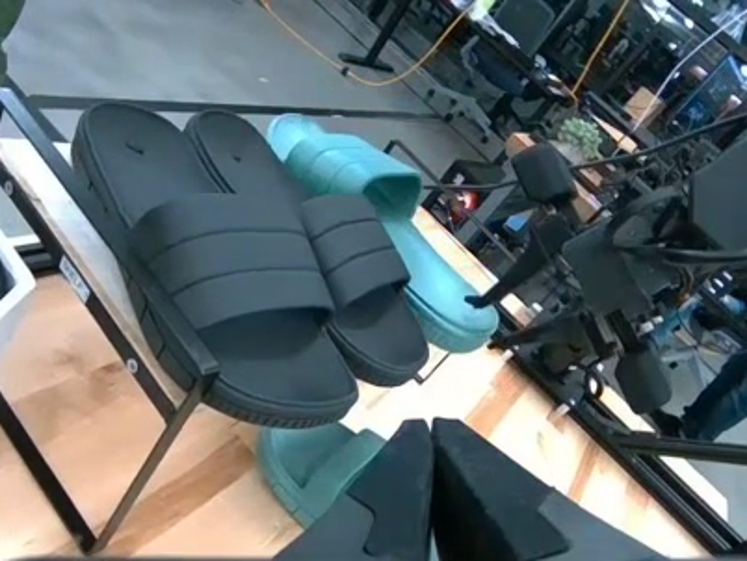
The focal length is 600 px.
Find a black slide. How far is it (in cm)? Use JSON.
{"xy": [220, 242], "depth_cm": 29.3}
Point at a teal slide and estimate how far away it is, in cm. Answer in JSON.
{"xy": [335, 164], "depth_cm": 45.1}
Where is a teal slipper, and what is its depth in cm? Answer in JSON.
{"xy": [314, 457], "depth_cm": 46.6}
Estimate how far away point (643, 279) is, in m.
0.342
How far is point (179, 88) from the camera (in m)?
2.673
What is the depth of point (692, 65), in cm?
345.2
